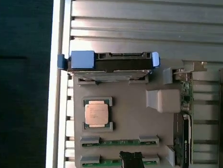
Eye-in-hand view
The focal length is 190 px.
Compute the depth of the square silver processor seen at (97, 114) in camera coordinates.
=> 353mm
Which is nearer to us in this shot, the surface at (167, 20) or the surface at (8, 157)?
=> the surface at (167, 20)
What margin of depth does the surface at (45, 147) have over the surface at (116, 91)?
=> 853mm
